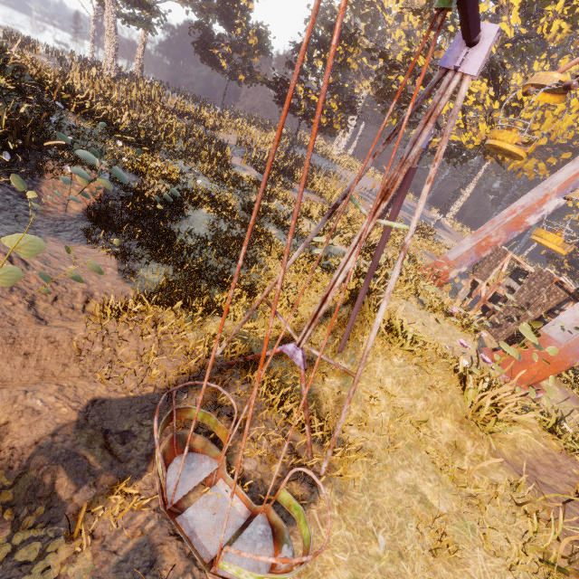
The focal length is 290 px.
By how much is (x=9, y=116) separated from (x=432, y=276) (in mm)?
20762

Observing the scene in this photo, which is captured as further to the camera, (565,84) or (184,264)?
(565,84)

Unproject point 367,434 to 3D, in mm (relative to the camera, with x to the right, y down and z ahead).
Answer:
(1680, 3117, 6215)

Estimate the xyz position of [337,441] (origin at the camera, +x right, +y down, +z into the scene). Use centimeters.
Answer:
(96, 302, 574)

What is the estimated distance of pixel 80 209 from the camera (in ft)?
31.7

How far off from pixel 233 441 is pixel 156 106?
31405 millimetres

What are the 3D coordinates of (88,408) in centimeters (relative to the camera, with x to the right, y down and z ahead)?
(-317, 187, 455)

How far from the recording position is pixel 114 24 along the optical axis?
26.6 m

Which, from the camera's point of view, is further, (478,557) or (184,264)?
(184,264)

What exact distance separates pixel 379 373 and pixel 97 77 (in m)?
32.5

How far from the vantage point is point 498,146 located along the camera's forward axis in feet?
37.3

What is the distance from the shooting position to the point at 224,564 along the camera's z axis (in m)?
2.94

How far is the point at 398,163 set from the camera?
11.5ft

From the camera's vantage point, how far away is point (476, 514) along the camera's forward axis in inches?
212

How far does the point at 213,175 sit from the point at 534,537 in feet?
61.9

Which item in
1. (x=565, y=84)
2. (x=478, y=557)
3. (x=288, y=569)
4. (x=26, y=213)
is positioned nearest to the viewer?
(x=288, y=569)

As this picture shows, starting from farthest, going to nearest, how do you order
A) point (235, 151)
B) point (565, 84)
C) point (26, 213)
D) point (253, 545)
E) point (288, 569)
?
1. point (235, 151)
2. point (565, 84)
3. point (26, 213)
4. point (253, 545)
5. point (288, 569)

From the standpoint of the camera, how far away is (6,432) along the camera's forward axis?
394cm

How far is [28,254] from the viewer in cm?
410

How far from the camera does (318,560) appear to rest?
13.5 ft

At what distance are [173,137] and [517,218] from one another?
21745 mm

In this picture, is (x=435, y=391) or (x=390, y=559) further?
(x=435, y=391)

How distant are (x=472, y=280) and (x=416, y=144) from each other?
53.9ft
